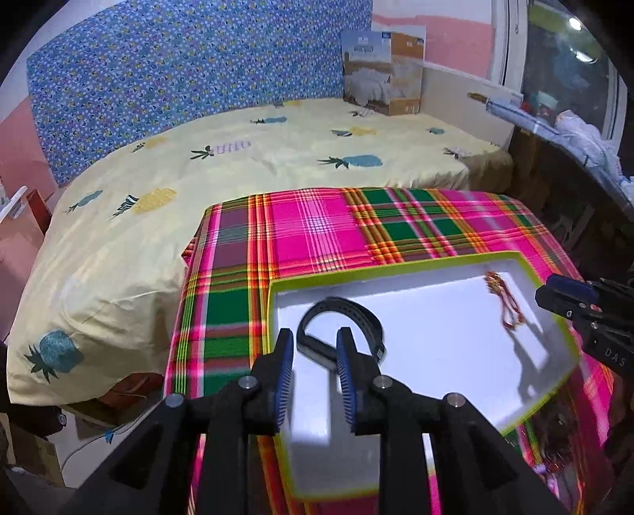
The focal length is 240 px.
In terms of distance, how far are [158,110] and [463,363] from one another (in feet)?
4.404

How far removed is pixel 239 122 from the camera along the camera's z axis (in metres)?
0.901

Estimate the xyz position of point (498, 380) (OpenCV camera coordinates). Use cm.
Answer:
(15.7, 9.2, 14.7)

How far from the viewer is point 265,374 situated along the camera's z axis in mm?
85

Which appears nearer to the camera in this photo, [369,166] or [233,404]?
[233,404]

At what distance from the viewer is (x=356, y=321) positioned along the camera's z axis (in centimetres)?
18.6

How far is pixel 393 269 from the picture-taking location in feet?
0.639

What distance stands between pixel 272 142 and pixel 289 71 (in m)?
0.732

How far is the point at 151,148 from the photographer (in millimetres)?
735

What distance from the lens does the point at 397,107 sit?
1070 millimetres

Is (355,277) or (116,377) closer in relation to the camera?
(355,277)

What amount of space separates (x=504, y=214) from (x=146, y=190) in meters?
0.800

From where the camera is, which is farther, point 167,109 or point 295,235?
point 167,109

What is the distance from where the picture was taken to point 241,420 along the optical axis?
0.198ft

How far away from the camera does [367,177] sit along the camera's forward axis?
0.517 metres

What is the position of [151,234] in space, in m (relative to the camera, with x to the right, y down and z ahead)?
(-0.301, -0.070, 0.378)

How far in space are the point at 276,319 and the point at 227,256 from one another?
97mm
